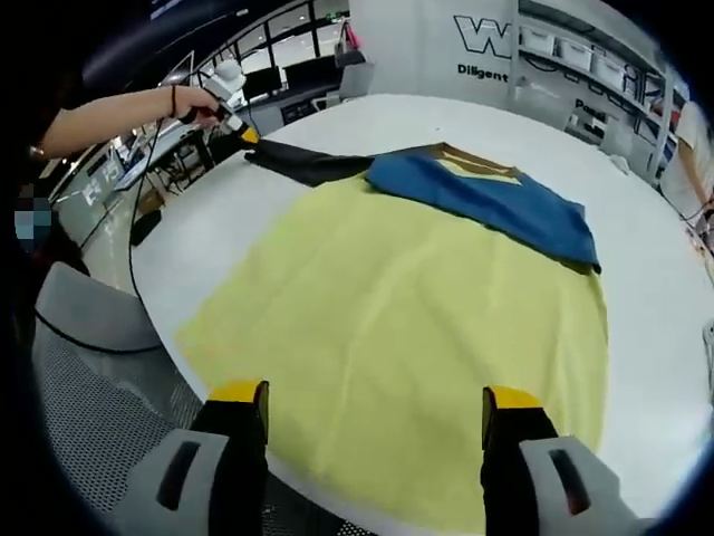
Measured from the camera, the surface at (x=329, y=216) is 24.2 cm away.
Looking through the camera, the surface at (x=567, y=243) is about 18.3 cm away.
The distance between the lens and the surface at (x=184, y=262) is 23.5 cm.
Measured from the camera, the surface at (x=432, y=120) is 48.7 cm away.
